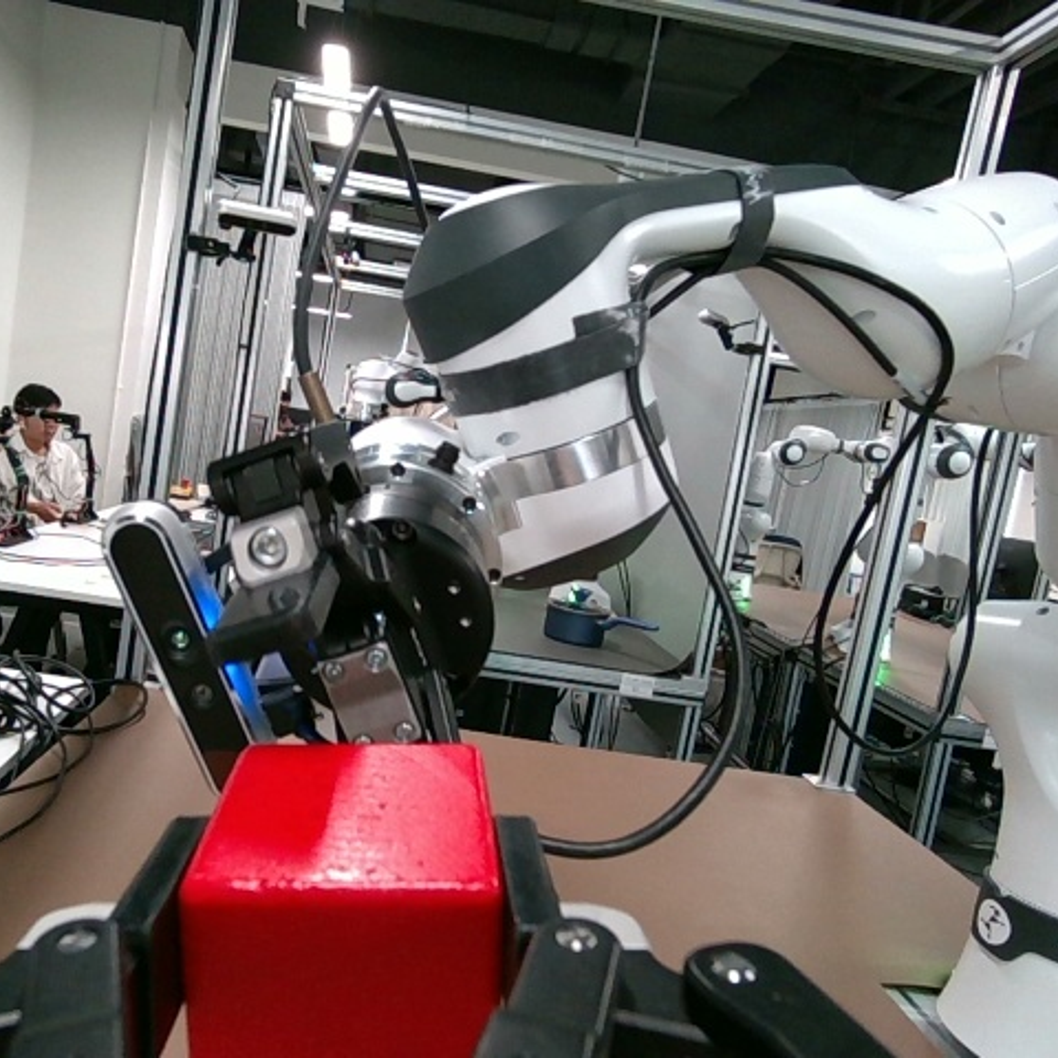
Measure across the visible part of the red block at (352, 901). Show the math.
True span ~ 4.6 cm
Opposite edges: (181, 901), (501, 901)
Span in pixels = 501 - 181 = 320 px
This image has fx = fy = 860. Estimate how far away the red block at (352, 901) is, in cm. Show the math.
Distance = focal length * true span / span in pixels = 860 * 4.6 / 320 = 12.4 cm
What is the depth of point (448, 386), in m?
0.40
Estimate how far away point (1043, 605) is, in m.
0.74
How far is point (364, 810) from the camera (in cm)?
14.2
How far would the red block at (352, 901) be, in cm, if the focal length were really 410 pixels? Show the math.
Distance = focal length * true span / span in pixels = 410 * 4.6 / 320 = 5.9 cm
